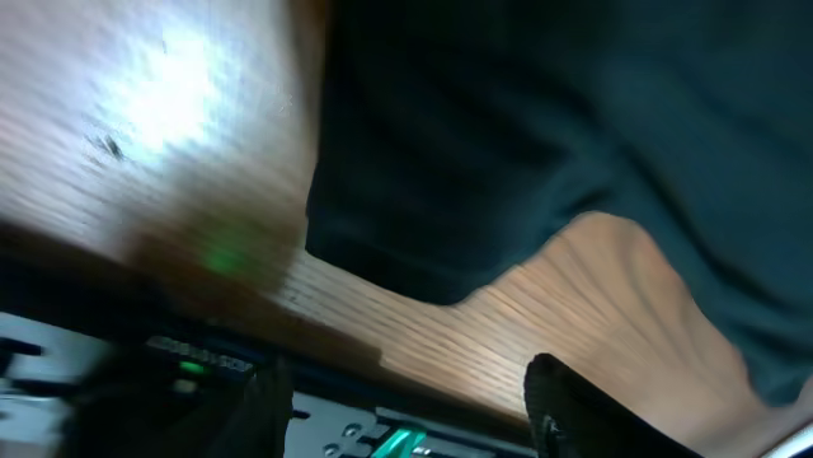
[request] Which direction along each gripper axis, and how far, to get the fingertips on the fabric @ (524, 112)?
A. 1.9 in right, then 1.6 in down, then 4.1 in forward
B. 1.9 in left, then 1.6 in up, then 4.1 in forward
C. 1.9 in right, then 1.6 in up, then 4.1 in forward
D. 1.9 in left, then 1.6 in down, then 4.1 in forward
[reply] C. 1.9 in right, then 1.6 in up, then 4.1 in forward
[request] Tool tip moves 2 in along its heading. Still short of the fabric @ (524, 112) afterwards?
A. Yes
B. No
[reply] A. Yes
